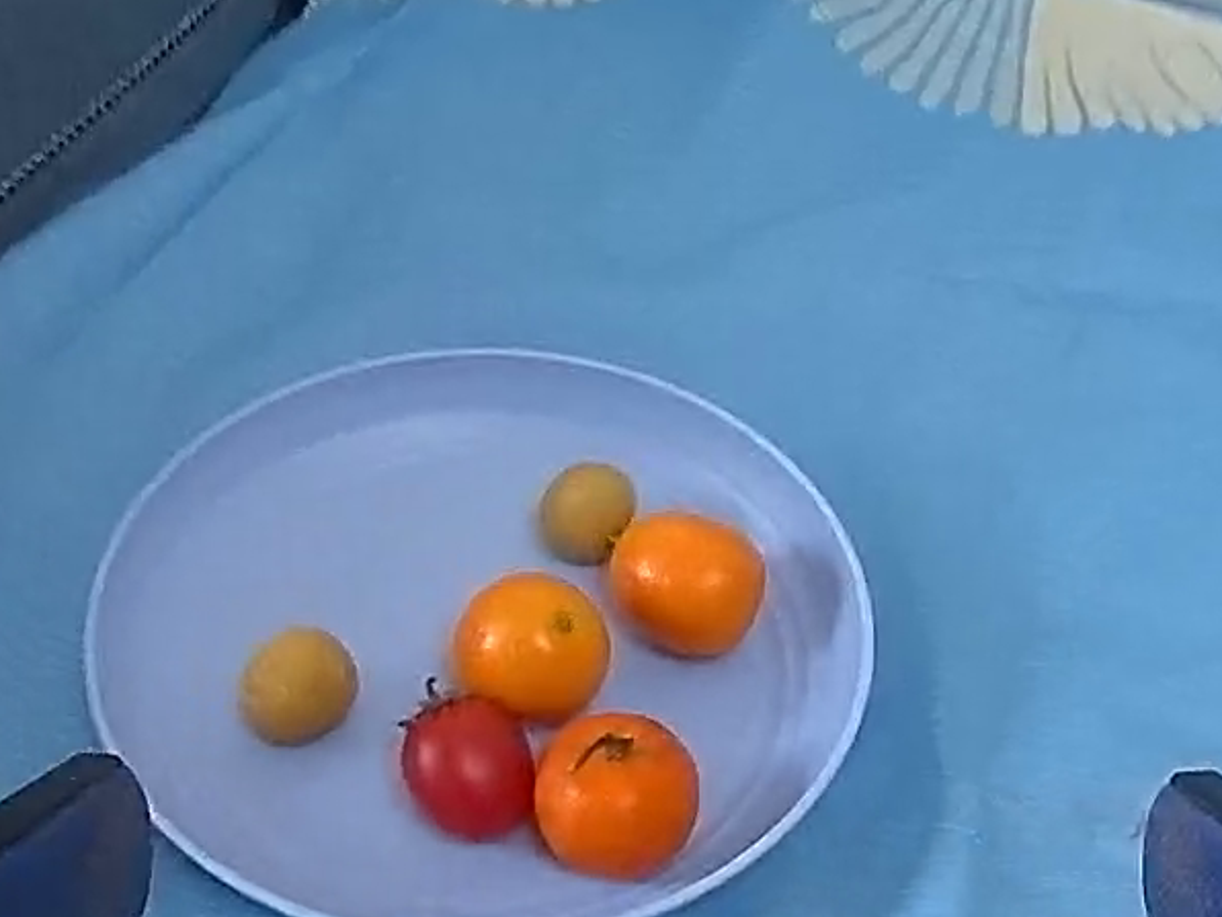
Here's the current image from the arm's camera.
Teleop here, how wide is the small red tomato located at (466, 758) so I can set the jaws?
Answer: Edge to edge, the small red tomato located at (466, 758) spans 3.2 cm.
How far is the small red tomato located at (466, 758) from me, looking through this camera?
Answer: Seen from the camera, the small red tomato located at (466, 758) lies at a depth of 34.0 cm.
